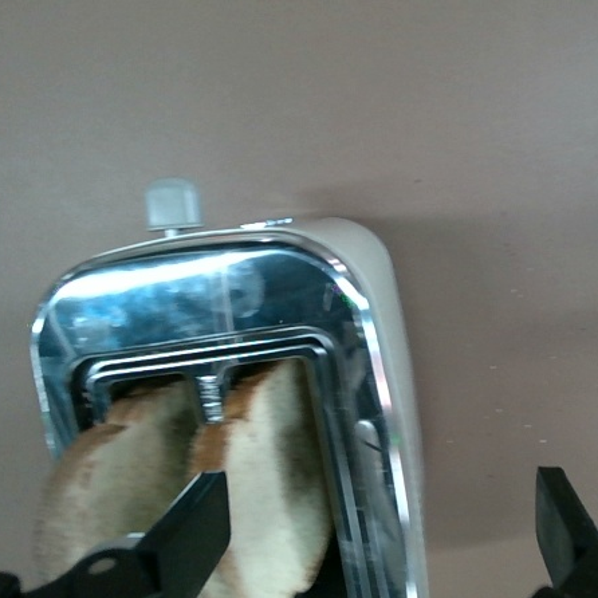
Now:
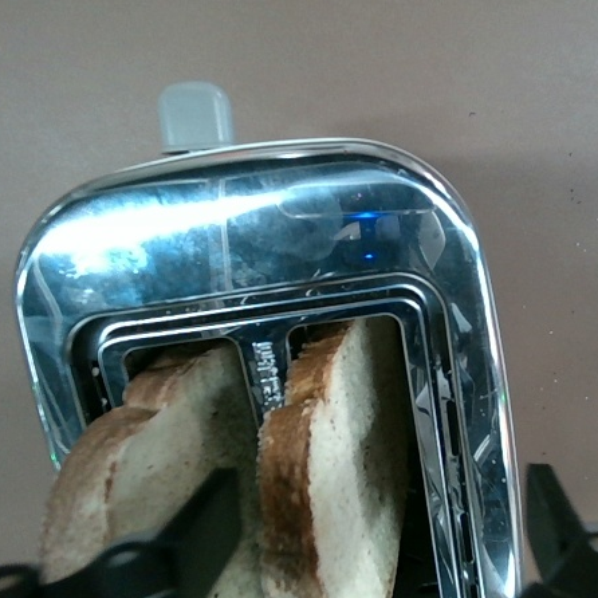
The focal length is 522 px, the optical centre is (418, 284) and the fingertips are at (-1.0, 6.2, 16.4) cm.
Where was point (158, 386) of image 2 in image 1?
[129, 409]
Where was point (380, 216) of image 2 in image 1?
[290, 286]
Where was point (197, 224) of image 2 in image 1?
[161, 292]
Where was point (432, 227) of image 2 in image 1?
[327, 294]
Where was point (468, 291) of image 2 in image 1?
[357, 341]
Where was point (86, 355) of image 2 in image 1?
[81, 386]
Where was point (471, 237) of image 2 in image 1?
[359, 302]
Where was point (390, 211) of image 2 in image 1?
[298, 283]
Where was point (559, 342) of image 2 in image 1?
[501, 376]
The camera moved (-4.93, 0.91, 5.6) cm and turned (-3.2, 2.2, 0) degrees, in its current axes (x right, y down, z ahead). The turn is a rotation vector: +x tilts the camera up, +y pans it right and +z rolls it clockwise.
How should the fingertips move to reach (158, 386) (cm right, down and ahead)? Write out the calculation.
In image 1: (129, 409)
Lens distortion: small
Corrected for the turn = (129, 409) rotated by (3.2, -2.2, 0) degrees = (106, 381)
Parallax in x = 106 - 158 = -52 px
Pixels from centre = 106 - 418 = -312 px
Depth = (focal length · move right - pixels from centre · move ahead) / parallax = (522 · (-4.93) - (-312) · 5.6) / (-52) = (-2573.46 - (-1747.2)) / (-52) = -826.26 / (-52) = 15.9 cm
Right of the camera = (x - centre x) · depth / focal length = (158 - 418) · 15.9 / 522 = -7.9 cm
Down from the camera = (y - centre y) · depth / focal length = (386 - 284) · 15.9 / 522 = 3.1 cm
From the fingertips = (right, down, depth) - fingertips = (-7.9, 3.1, 15.9) - (-1.0, 6.2, 16.4) = (-6.9, -3.1, -0.5) cm
Would the fingertips close on that exact spot? no
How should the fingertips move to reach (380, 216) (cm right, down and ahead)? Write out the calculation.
In image 1: (290, 286)
Lens distortion: small
Corrected for the turn = (290, 286) rotated by (3.2, -2.2, 0) degrees = (268, 257)
Parallax in x = 268 - 380 = -112 px
Pixels from centre = 268 - 418 = -150 px
Depth = (focal length · move right - pixels from centre · move ahead) / parallax = (522 · (-4.93) - (-150) · 5.6) / (-112) = (-2573.46 - (-840)) / (-112) = -1733.46 / (-112) = 15.5 cm
Right of the camera = (x - centre x) · depth / focal length = (380 - 418) · 15.5 / 522 = -1.1 cm
Down from the camera = (y - centre y) · depth / focal length = (216 - 284) · 15.5 / 522 = -2.0 cm
From the fingertips = (right, down, depth) - fingertips = (-1.1, -2.0, 15.5) - (-1.0, 6.2, 16.4) = (-0.1, -8.2, -0.9) cm
Would the fingertips close on that exact spot? no
